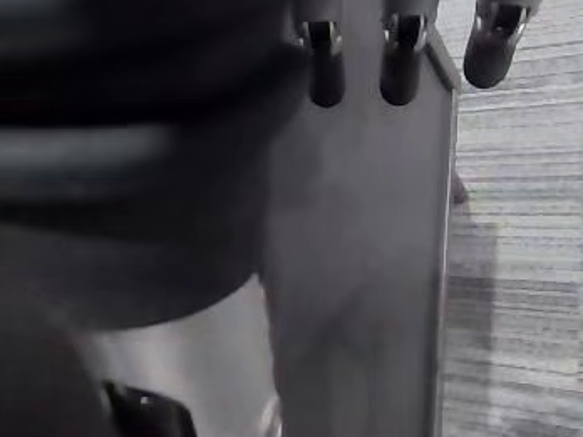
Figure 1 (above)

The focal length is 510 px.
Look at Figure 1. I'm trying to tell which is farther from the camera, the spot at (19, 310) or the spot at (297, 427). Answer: The spot at (297, 427).
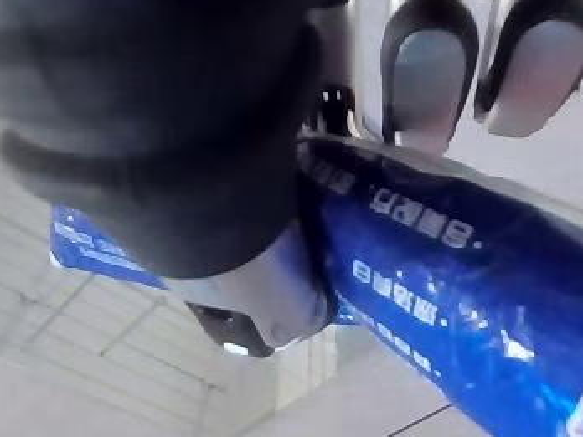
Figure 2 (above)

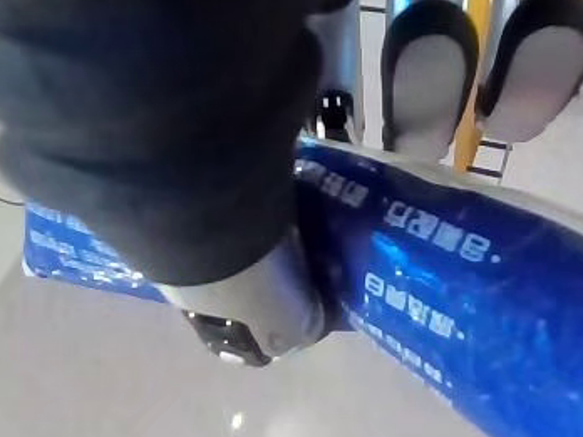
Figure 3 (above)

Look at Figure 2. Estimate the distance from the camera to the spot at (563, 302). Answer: Roughly 6.6 centimeters.
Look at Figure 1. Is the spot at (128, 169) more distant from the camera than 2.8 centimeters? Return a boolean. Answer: True
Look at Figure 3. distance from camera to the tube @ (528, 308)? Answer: Roughly 7.5 centimeters.
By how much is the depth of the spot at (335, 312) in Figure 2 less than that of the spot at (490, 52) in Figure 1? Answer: 5.1 centimeters.
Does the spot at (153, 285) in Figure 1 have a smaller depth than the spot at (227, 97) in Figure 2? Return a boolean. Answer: False
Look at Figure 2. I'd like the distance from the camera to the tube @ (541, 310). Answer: Roughly 6.7 centimeters.
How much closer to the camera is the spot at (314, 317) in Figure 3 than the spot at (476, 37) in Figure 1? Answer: 4.5 centimeters.
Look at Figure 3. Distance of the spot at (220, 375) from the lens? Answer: Roughly 80.9 centimeters.
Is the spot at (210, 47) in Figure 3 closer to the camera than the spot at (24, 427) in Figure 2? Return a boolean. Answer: True
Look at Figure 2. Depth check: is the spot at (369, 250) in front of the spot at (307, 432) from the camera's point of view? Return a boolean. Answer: True
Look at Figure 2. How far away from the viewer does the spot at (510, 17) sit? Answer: Roughly 9.5 centimeters.
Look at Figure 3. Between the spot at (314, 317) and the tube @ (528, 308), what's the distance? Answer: Roughly 4.3 centimeters.
